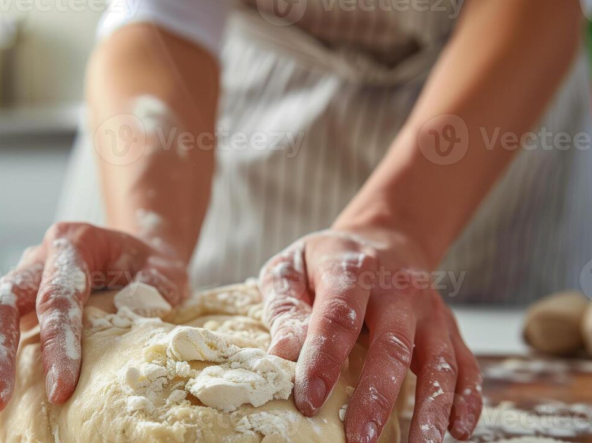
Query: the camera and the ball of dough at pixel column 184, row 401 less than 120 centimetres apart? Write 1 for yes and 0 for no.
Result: 1
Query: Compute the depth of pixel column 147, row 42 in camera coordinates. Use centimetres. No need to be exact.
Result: 95 centimetres
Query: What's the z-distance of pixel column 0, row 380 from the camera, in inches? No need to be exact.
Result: 26 inches
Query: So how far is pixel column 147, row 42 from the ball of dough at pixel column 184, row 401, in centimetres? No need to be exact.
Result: 39 centimetres
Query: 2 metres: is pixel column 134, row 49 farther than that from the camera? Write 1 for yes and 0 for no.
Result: 0
